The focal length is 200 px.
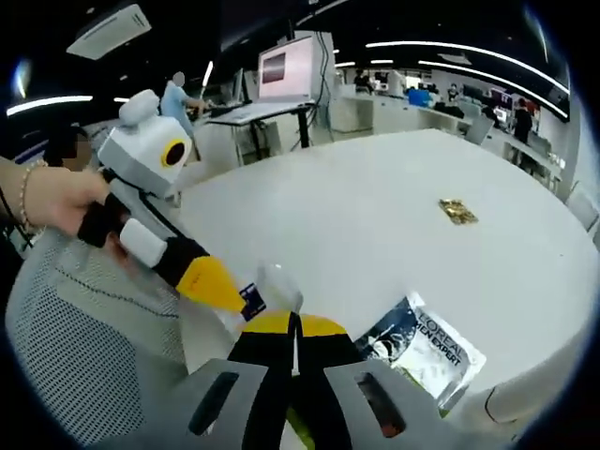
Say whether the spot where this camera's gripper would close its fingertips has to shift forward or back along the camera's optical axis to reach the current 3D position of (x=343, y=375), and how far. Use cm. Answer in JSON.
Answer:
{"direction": "back", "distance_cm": 7.6}

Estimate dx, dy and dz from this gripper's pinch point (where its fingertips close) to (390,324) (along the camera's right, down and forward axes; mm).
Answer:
(71, 31, 19)

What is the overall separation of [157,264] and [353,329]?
162mm

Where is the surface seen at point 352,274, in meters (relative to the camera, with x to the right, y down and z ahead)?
(0.059, 0.051, 0.203)

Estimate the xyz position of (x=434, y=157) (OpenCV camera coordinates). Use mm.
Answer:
(393, -196, 444)

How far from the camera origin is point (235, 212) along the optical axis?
329mm

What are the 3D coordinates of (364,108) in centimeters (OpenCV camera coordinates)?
(121.7, -213.9, 298.6)

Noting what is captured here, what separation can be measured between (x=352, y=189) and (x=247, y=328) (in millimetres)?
307

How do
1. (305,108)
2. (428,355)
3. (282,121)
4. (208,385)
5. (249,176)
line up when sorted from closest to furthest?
(208,385) < (428,355) < (249,176) < (305,108) < (282,121)

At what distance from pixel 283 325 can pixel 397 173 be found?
0.397 m

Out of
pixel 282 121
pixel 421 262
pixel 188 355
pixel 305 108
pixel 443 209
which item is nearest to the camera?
pixel 188 355

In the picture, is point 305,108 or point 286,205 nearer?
point 286,205

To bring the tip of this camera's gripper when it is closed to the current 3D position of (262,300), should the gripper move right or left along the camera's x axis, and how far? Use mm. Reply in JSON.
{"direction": "left", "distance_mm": 36}

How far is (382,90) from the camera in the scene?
3.370 metres

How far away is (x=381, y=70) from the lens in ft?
11.297

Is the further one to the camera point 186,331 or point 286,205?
point 286,205

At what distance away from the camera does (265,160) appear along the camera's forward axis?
20.28 inches

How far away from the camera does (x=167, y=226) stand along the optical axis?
0.138 meters

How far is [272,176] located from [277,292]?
33.1 centimetres

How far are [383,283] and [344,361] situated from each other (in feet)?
0.475

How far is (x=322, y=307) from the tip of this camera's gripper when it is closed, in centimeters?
5.5

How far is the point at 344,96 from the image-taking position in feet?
9.483

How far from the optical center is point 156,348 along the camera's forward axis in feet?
0.473

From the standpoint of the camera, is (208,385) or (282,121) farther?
(282,121)

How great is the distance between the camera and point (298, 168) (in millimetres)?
445

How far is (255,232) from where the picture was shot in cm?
27.8

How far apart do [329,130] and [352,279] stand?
3.819 metres
